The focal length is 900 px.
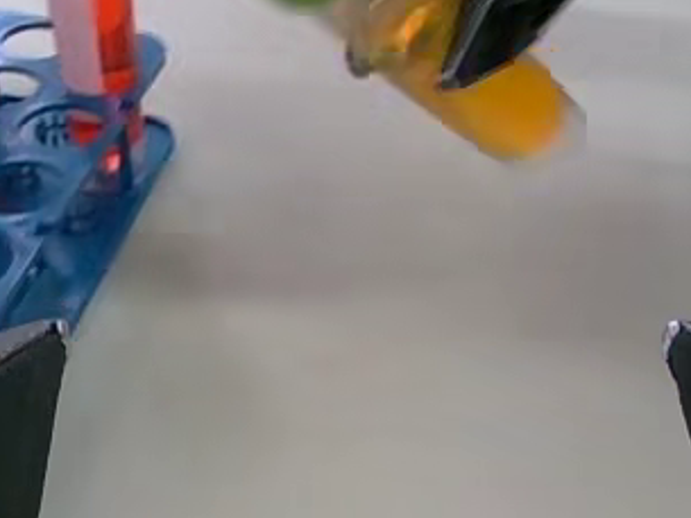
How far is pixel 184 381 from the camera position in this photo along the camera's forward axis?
0.28 m

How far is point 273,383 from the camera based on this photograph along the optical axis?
28.4 centimetres

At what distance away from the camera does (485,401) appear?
0.28 metres

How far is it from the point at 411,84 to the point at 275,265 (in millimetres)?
130

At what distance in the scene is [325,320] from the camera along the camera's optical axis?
1.004 feet

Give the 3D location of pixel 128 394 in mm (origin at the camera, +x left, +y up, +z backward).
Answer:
(69, -43, -280)

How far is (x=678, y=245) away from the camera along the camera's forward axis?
0.35 meters

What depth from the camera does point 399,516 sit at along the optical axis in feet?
0.82

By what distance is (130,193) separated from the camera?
336mm

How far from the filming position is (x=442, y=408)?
0.28 metres

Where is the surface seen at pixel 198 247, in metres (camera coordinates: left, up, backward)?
(0.055, 0.004, -0.332)

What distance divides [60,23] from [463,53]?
16.5 centimetres

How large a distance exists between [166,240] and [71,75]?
0.07 m

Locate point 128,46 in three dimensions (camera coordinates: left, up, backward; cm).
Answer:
(7.6, 7.4, -31.1)

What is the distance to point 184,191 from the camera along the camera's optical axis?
0.36 metres
